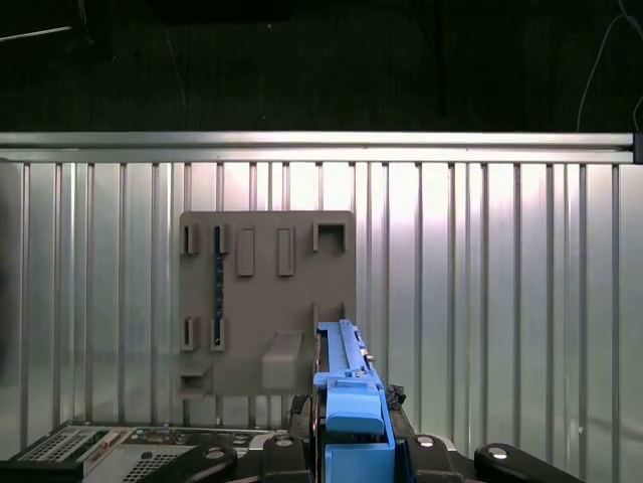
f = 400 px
Input: Which sits in front relative to the camera, point (502, 367) or point (115, 15)?
Output: point (502, 367)
Input: Answer this for the image: point (193, 171) closer to the camera than point (295, 50)?
Output: yes
Input: Could you estimate how far point (72, 363) is from the camera, in meters?
Output: 0.476m
Input: Determine the distance from point (307, 142) to point (72, 363). Answer in meters.
Output: 0.390m
